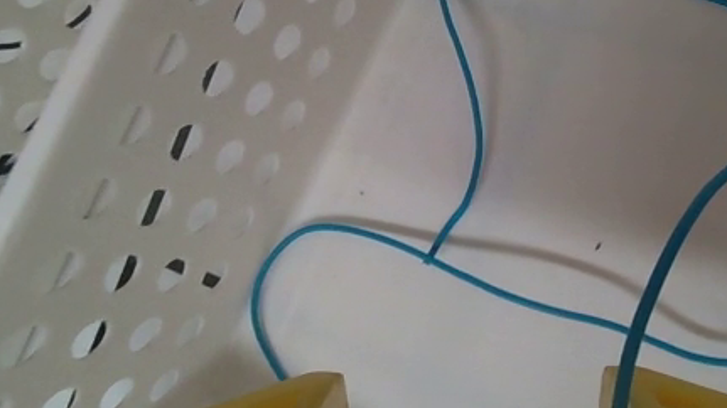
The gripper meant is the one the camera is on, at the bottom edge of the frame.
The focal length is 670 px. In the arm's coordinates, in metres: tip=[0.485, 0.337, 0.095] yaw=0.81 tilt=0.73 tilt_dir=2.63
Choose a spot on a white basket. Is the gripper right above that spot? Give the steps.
White basket: pixel (258, 85)
Where the gripper would land: (537, 369)
Error right in the image ≈ -0.057 m
Error up in the image ≈ 0.066 m
Image right, in the arm's axes = (cos(yaw), sin(yaw)) = (cos(0.81), sin(0.81)) = (0.689, 0.724)
Image up, in the arm's axes = (-sin(yaw), cos(yaw)) = (-0.724, 0.689)
Move = error right · image right + error up · image up = -0.057 · (0.689, 0.724) + 0.066 · (-0.724, 0.689) = (-0.087, 0.004) m
Target = tip + move = (0.485, 0.337) + (-0.087, 0.004) = (0.398, 0.341) m
Distance to move = √((-0.087)² + 0.004²) = 0.087 m
Lined up (within 0.02 m)? 0.087 ≥ 0.02, so no
